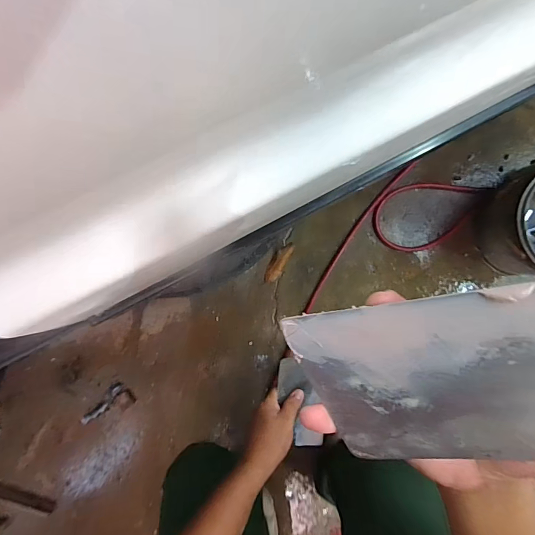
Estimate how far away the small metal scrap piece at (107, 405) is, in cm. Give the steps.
Edges: (80, 420), (134, 395)
Actual size ≈ 15.7 cm
Apparent size = √((134 - 80)² + (420 - 395)²) = 60 px
Focal length ≈ 380 px
Distance from the camera = focal length · actual size / apparent size = 380 · 15.7 / 60 = 99.4 cm
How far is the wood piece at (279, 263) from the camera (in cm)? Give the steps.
Edges: (289, 243), (269, 283)
Actual size ≈ 11.2 cm
Apparent size = √((289 - 269)² + (283 - 243)²) = 45 px
Distance from the camera = focal length · actual size / apparent size = 380 · 11.2 / 45 = 94.6 cm
